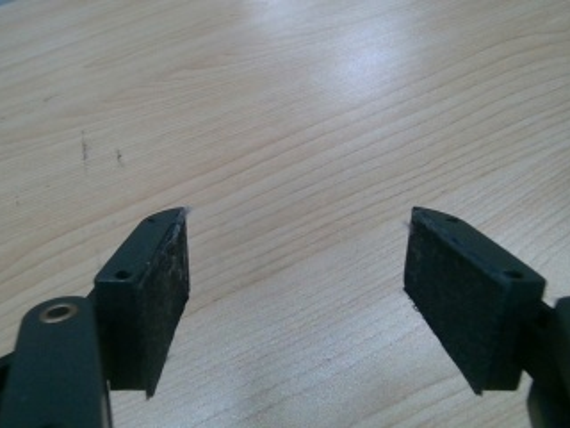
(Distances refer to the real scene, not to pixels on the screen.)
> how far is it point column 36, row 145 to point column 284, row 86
Roughly 16.8 cm.
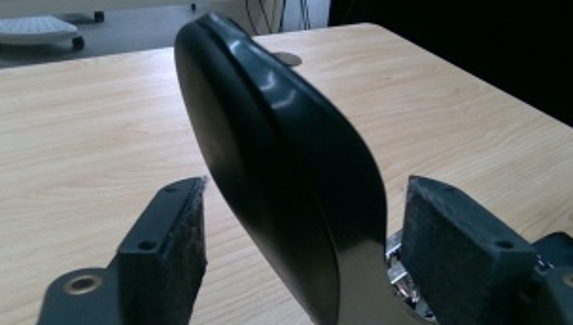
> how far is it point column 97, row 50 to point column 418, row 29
Roughly 134.4 cm.
